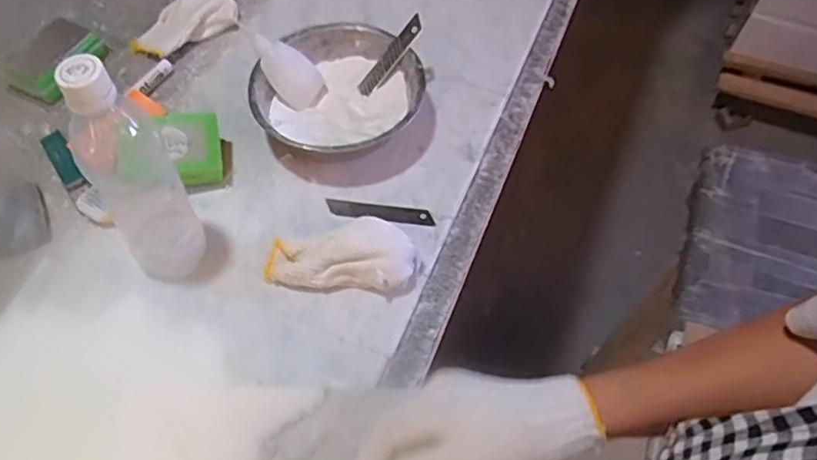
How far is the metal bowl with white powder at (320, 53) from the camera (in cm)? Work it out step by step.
Edge pixels: (246, 88), (426, 88)
True size: about 17.4 cm
Apparent size = 426 - 246 = 180 px
Focal length: about 600 px
Depth = focal length * true size / apparent size = 600 * 17.4 / 180 = 58.0 cm
